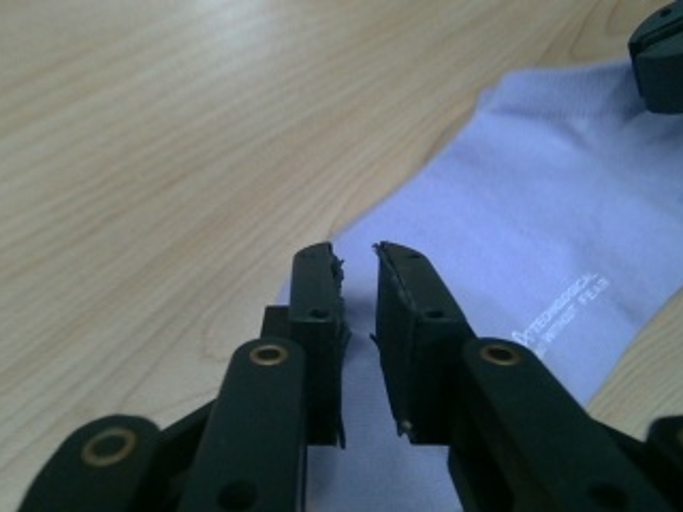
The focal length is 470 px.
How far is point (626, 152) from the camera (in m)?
0.174
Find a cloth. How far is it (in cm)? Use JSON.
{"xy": [585, 197], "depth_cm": 16.5}
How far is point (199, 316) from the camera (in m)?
0.139
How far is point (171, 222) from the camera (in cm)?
15.4
